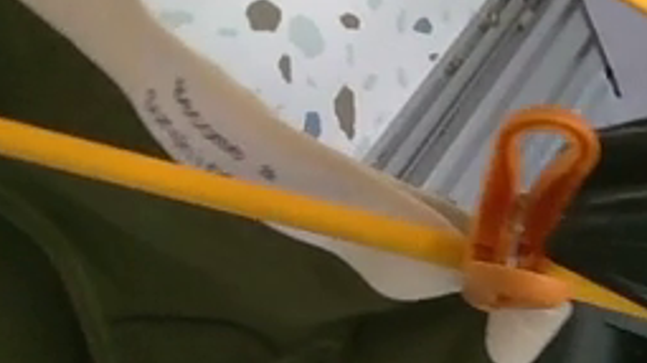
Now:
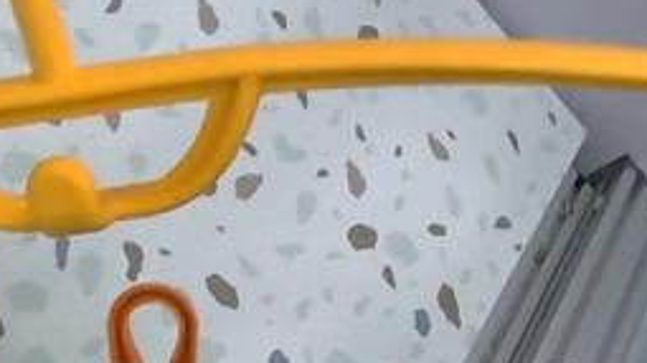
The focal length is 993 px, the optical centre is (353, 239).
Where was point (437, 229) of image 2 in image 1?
[350, 21]
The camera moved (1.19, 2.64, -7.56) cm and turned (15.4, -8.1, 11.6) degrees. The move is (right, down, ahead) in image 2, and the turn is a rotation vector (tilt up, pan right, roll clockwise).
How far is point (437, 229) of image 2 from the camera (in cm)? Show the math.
Same point in image 1: (350, 21)
Lens distortion: small
With the camera's turn undone = (350, 21) rotated by (-15.4, 8.1, -11.6) degrees = (473, 280)
Parallax in y = 280 − 229 = 51 px
Pixels from centre = 280 − 239 = 41 px
Depth = (focal length × move down − pixels from centre × move ahead) / parallax = (993 × 2.64 − 41 × (-7.56)) / 51 = (2621.52 − (-309.96)) / 51 = 2931.48 / 51 = 57.5 cm
